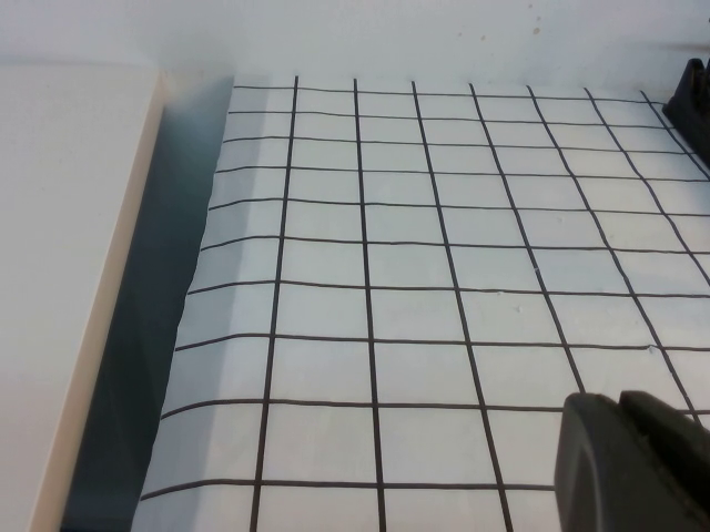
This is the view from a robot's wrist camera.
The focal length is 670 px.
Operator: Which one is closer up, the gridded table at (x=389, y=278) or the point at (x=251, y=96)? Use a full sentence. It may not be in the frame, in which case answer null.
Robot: Depth-wise, of the gridded table at (x=389, y=278) and the point at (x=251, y=96), the nearer is the gridded table at (x=389, y=278).
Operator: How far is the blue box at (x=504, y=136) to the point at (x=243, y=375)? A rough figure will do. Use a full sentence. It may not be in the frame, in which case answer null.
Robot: null
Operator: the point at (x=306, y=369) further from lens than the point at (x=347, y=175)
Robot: No.
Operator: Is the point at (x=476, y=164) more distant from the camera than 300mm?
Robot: Yes.
